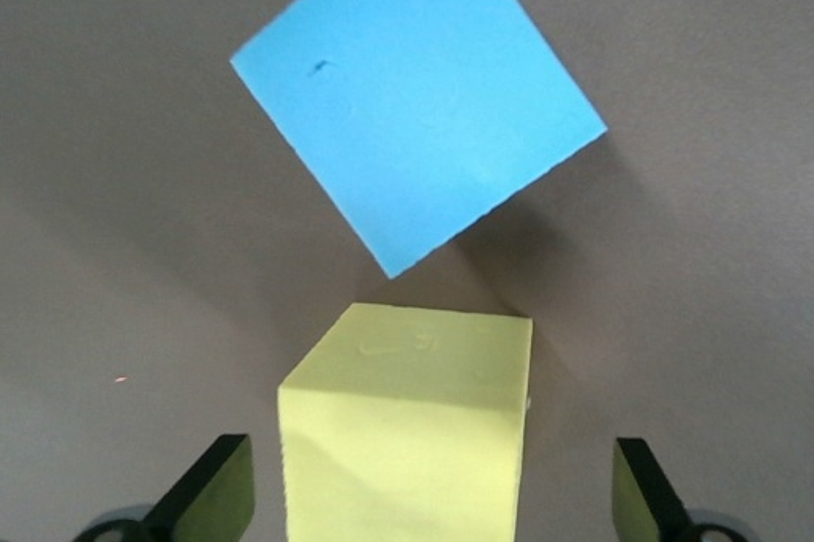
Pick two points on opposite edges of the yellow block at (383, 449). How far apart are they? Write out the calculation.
Actual span ~ 6.3 cm
Edges: (280, 440), (522, 463)
Span in the image = sqrt((522 - 280)**2 + (463 - 440)**2) = 243 px
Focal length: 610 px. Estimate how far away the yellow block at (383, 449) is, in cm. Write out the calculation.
Distance from the camera = focal length * actual span / span in the image = 610 * 6.3 / 243 = 15.8 cm
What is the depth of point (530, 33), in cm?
12.4
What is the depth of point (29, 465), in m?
0.257
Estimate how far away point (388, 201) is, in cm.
13.8
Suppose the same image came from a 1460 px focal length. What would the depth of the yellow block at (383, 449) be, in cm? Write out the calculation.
Distance from the camera = focal length * actual span / span in the image = 1460 * 6.3 / 243 = 37.9 cm
